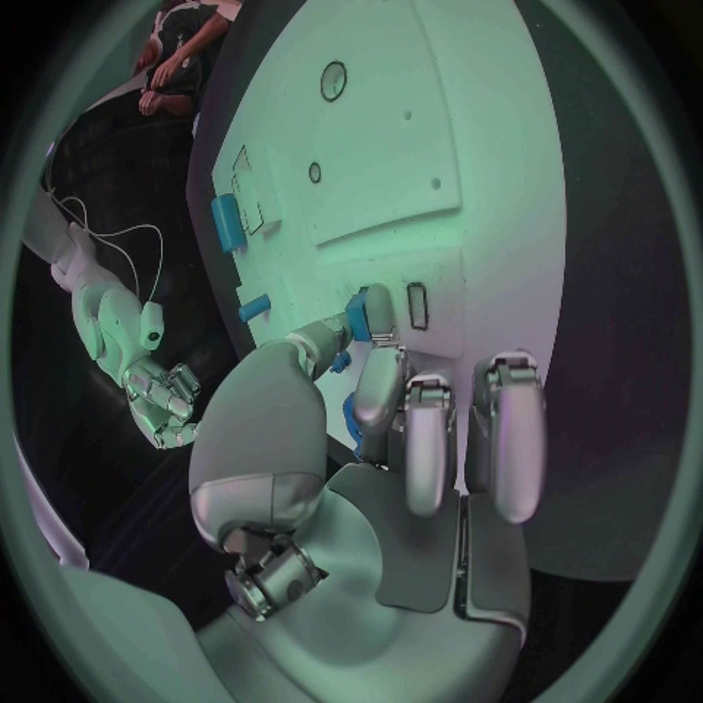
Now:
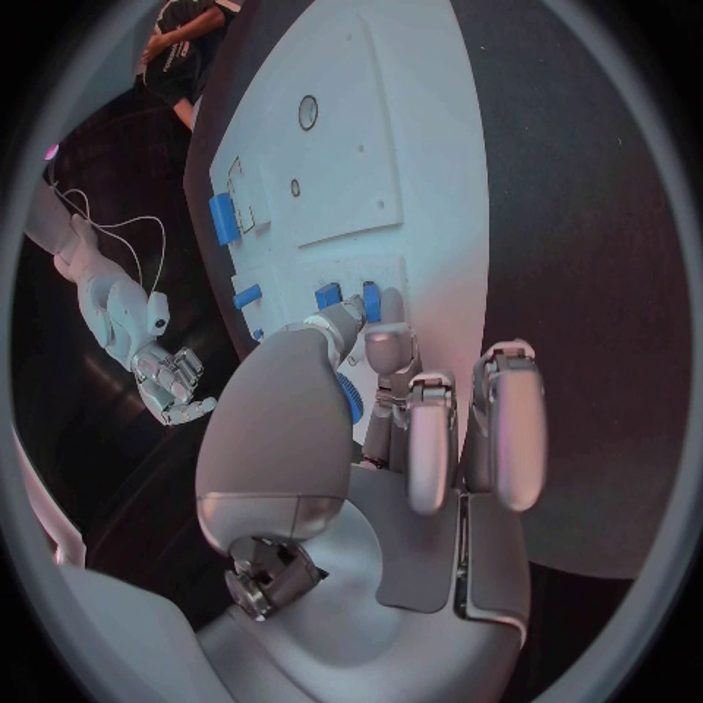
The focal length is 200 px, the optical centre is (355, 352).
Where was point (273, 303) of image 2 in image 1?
[284, 315]
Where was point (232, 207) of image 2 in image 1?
[236, 208]
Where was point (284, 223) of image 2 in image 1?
[299, 219]
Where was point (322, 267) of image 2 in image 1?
[350, 267]
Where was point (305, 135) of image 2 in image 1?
[329, 107]
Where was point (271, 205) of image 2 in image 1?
[283, 200]
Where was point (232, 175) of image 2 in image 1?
[236, 170]
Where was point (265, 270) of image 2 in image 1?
[275, 277]
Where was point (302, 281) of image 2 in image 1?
[321, 287]
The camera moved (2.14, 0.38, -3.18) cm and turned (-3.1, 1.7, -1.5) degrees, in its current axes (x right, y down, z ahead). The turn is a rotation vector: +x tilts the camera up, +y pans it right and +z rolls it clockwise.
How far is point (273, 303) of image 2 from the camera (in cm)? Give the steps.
Match in image 1: (284, 315)
Lens distortion: too large to triangulate
Depth by eye ≈ 24.9 cm
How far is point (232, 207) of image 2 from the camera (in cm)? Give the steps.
Match in image 1: (236, 208)
Lens distortion: too large to triangulate
Depth by eye ≈ 21.8 cm
